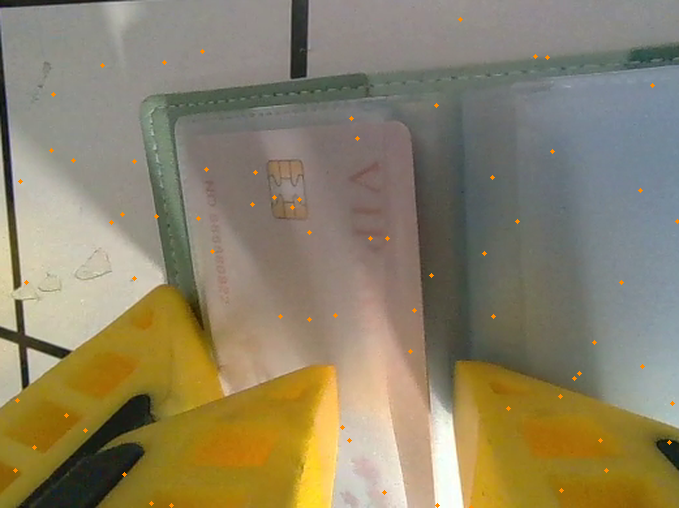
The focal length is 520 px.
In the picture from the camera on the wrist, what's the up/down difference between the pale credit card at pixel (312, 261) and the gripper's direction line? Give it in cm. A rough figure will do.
Up by 2 centimetres.
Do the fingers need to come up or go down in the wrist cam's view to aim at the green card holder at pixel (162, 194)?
Up.
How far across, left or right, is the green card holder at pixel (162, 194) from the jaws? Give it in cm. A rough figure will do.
Left by 6 centimetres.
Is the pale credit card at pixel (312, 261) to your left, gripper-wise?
Yes.
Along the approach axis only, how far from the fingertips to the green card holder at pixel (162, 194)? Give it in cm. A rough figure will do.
4 centimetres.
